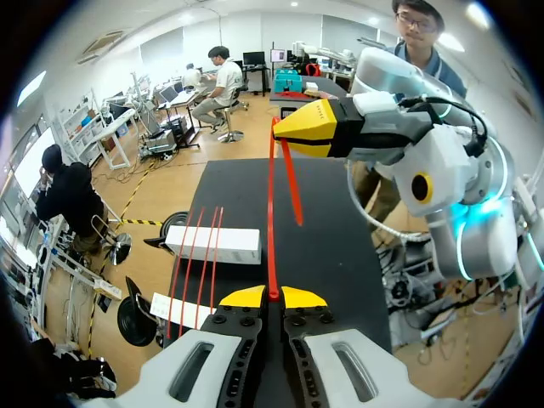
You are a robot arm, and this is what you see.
### dist the white block near (213, 245) to pixel (403, 276), in feet? Leave out the unit.
3.8

### Is pixel (280, 359) or is pixel (409, 227) the farther one from the camera?
pixel (409, 227)

### Distance from camera: which is greater, pixel (203, 91) or the white block near (213, 245)?
pixel (203, 91)

### Estimate the true distance between pixel (280, 359) and pixel (203, 91). I need it in feet. Leave out the unit.
9.5

### Between pixel (403, 276) and pixel (144, 152), which is at greater depth?
pixel (144, 152)

### the camera and pixel (164, 154) more than 3ft apart? Return a boolean.
true

### From pixel (164, 154), how far is pixel (409, 227), in feet? Leave out the unit.
10.9

